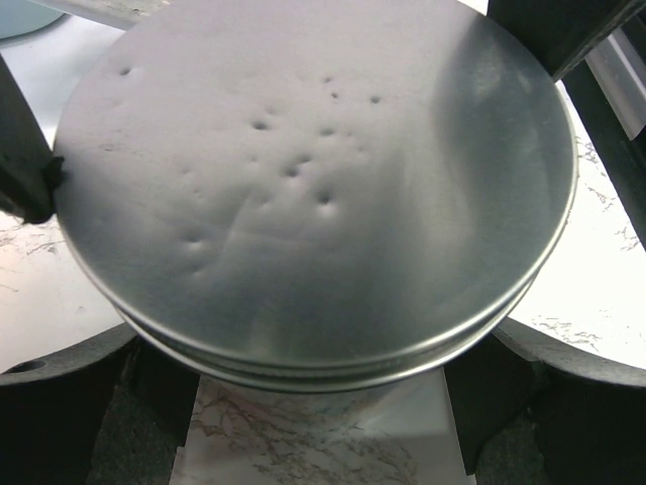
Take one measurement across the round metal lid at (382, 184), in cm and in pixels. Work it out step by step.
True size ≈ 7.6 cm
Edge pixels: (63, 184), (572, 184)
Size in the image = 572 − 63 = 509 px
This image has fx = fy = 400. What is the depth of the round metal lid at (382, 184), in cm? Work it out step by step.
Distance from the camera = focal length × true size / size in the image = 400 × 7.6 / 509 = 6.0 cm
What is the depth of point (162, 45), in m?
0.073
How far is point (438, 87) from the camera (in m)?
0.067
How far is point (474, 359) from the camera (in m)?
0.108
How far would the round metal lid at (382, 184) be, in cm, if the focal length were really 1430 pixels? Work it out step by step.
Distance from the camera = focal length × true size / size in the image = 1430 × 7.6 / 509 = 21.4 cm
